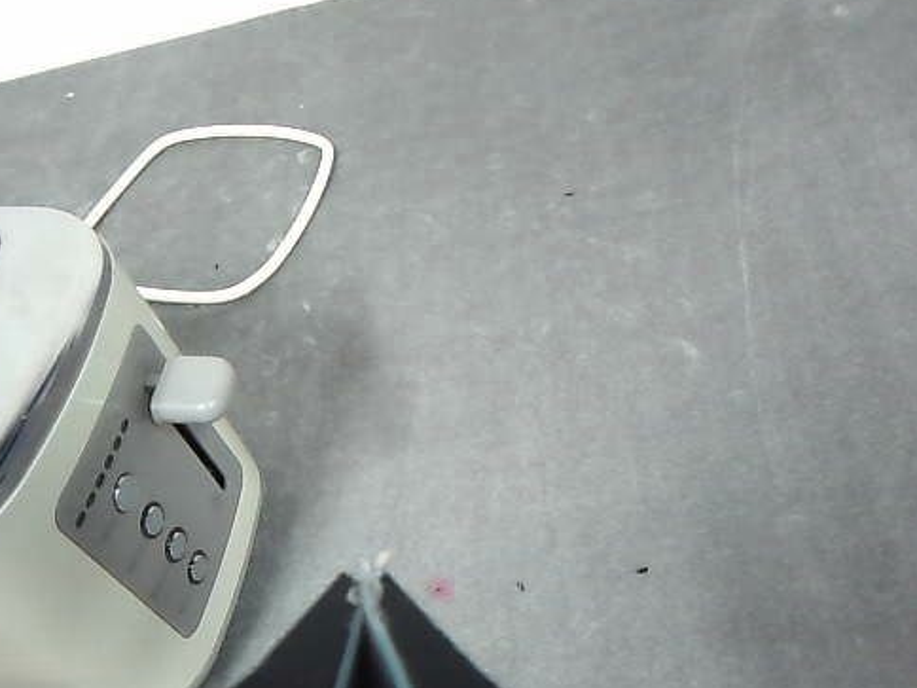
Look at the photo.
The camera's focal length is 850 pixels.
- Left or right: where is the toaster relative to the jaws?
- Left.
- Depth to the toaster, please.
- 0.253 m.
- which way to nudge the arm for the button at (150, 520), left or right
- Left.
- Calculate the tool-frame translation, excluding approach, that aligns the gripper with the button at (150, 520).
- Left 0.084 m, down 0.075 m.
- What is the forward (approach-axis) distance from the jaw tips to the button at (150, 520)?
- 0.166 m.
